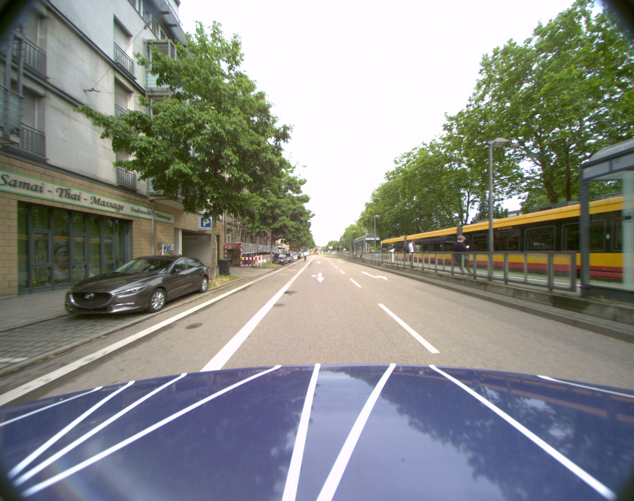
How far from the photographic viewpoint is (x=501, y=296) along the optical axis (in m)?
6.25

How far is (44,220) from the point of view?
8104 mm

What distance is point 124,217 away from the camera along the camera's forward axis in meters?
10.4

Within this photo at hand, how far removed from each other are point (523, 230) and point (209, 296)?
52.3 ft

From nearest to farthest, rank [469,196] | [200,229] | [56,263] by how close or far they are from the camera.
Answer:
[56,263], [200,229], [469,196]

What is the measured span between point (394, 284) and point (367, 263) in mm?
12997

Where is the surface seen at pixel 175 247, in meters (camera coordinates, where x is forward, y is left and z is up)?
(14.72, 9.41, 0.36)

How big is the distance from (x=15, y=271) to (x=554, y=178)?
3143 centimetres

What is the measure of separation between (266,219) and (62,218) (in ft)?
53.0

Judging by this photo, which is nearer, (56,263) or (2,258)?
(2,258)

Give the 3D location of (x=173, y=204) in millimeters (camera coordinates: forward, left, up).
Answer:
(12266, 7955, 2686)

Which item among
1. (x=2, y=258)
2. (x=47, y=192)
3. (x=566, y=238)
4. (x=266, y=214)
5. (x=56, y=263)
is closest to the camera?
(x=2, y=258)

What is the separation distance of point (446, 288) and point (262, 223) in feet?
61.7

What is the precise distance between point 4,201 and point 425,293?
13556 mm

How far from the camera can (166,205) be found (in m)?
12.6

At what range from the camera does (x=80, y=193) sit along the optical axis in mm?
8459

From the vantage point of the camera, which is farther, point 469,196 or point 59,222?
point 469,196

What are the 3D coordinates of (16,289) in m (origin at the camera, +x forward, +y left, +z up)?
(6.74, 9.13, -1.09)

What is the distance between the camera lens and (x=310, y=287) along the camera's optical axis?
10.6 meters

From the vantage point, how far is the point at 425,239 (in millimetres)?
23445

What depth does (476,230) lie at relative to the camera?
51.4 feet

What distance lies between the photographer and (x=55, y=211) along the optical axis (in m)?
7.68

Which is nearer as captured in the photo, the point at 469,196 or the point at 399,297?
the point at 399,297
